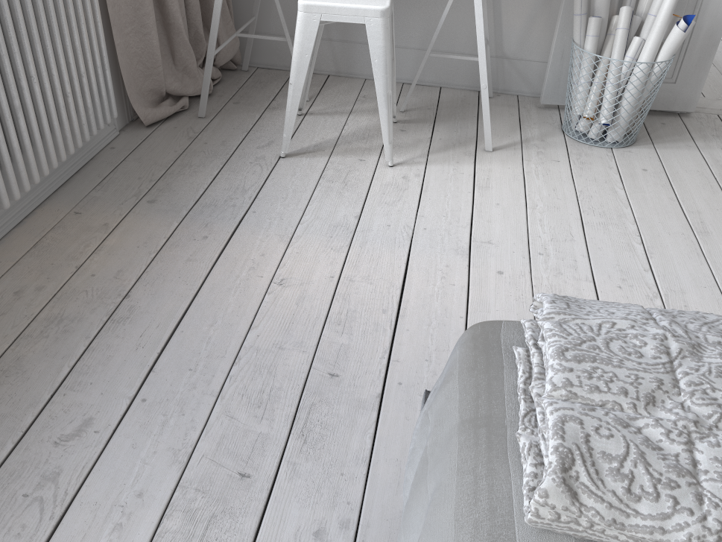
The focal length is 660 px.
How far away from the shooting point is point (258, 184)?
220 centimetres

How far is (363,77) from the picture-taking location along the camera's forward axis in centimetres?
306

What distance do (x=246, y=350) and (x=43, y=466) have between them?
482 millimetres

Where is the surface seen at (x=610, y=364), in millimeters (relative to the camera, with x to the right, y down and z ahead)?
(264, 99, 705)

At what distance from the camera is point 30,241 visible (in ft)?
6.11

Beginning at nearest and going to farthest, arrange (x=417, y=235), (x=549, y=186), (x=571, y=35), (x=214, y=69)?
(x=417, y=235)
(x=549, y=186)
(x=571, y=35)
(x=214, y=69)

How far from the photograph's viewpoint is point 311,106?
9.04 feet

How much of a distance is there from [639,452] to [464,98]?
8.20 ft

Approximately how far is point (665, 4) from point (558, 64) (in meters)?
0.47

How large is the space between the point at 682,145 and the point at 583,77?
1.74ft

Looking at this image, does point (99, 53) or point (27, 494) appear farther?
point (99, 53)

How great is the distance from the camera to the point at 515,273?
186 centimetres

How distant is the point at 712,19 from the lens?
2634mm

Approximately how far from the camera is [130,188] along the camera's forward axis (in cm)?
213

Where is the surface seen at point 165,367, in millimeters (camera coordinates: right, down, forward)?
(-443, 219, 1490)

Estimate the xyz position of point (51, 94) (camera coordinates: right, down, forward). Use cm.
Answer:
(-87, -50, 184)

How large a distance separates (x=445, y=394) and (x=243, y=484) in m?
0.62

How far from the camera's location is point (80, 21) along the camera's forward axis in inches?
76.4

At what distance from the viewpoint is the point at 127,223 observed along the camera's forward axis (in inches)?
77.3

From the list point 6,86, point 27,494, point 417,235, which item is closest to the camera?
point 27,494

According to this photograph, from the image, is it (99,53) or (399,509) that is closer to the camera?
(399,509)

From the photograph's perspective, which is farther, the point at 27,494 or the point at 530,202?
the point at 530,202

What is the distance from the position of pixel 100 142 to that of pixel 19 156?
24.6 inches
